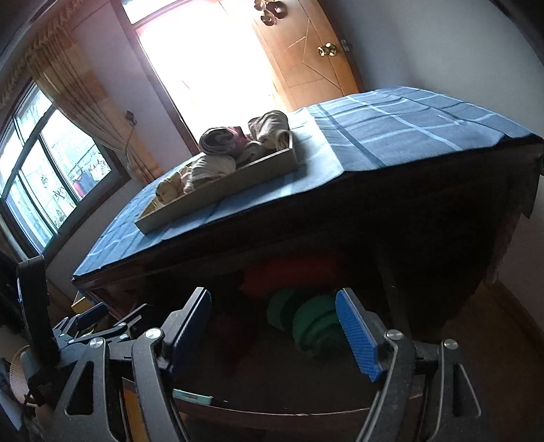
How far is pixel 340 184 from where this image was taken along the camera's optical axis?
0.667ft

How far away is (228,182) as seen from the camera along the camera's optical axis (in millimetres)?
289

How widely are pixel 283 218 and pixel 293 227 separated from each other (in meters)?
0.017

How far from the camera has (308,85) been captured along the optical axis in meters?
1.104

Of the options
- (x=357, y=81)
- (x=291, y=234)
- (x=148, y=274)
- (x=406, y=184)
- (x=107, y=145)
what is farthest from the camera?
(x=107, y=145)

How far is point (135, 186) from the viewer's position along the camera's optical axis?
4.436ft

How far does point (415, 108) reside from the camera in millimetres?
320

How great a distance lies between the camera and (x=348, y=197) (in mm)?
211

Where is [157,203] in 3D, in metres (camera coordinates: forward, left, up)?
(0.412, 0.244, 0.040)

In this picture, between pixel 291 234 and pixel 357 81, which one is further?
pixel 357 81

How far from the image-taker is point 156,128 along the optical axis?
1.246 metres

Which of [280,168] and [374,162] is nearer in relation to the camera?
[374,162]

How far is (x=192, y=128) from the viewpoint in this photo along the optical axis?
1.448 m

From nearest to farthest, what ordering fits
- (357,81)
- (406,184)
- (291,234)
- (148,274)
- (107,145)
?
(406,184) < (291,234) < (148,274) < (357,81) < (107,145)

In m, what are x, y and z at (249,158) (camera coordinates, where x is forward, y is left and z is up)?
(0.365, 0.040, 0.109)

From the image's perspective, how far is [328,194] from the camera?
8.30 inches

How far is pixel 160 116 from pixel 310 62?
1032mm

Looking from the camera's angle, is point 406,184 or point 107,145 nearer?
point 406,184

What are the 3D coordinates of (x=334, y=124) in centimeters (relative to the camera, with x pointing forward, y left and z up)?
(38.0, -12.2, 19.2)

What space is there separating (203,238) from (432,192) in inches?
11.07

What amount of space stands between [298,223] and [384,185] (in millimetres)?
103

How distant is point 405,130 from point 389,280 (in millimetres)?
214

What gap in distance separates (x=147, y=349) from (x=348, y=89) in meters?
1.125
